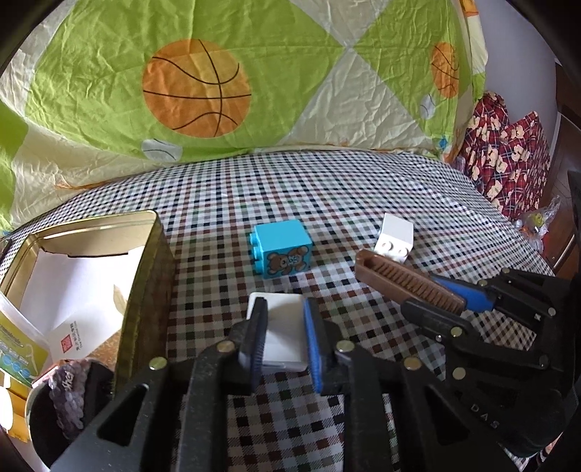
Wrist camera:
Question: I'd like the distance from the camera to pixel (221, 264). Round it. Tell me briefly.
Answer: Pixel (221, 264) sits about 18 centimetres away.

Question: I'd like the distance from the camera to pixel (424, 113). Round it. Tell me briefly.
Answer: Pixel (424, 113) sits about 37 centimetres away.

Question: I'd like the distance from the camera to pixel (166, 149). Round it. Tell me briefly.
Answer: Pixel (166, 149) sits about 29 centimetres away.

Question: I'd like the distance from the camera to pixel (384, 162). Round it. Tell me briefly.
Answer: Pixel (384, 162) sits about 37 centimetres away.

